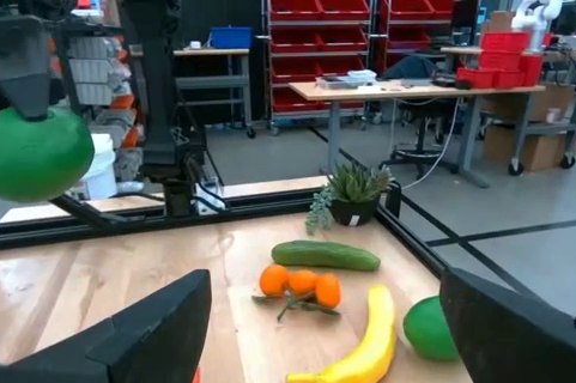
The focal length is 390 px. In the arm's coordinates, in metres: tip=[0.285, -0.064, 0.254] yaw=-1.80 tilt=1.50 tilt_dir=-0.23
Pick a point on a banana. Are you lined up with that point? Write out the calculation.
Banana: at (349, 377)
Spot straight below the gripper: below the image
Offset right in the image ≈ 0.043 m
Offset up in the image ≈ 0.185 m
Image right, in the arm's axes = (cos(yaw), sin(yaw)) = (cos(-1.80), sin(-1.80)) = (-0.227, -0.974)
Image up, in the arm's axes = (-sin(yaw), cos(yaw)) = (0.974, -0.227)
Move = offset right × image right + offset up × image up = 0.043 × (-0.227, -0.974) + 0.185 × (0.974, -0.227) = (0.170, -0.084) m
Goal = tip + move = (0.285, -0.064) + (0.170, -0.084) = (0.455, -0.148) m
Distance to move = √(0.170² + (-0.084)²) = 0.190 m
Lined up (within 0.02 m)? 0.190 ≥ 0.02, so no
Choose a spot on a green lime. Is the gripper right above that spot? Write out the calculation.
Green lime: at (26, 159)
Spot straight below the gripper: below the image
Offset right in the image ≈ -0.180 m
Offset up in the image ≈ 0.149 m
Image right, in the arm's axes = (cos(yaw), sin(yaw)) = (cos(-1.80), sin(-1.80)) = (-0.227, -0.974)
Image up, in the arm's axes = (-sin(yaw), cos(yaw)) = (0.974, -0.227)
Move = offset right × image right + offset up × image up = -0.180 × (-0.227, -0.974) + 0.149 × (0.974, -0.227) = (0.186, 0.141) m
Goal = tip + move = (0.285, -0.064) + (0.186, 0.141) = (0.471, 0.077) m
Distance to move = √(0.186² + 0.141²) = 0.233 m
Lined up (within 0.02 m)? 0.233 ≥ 0.02, so no
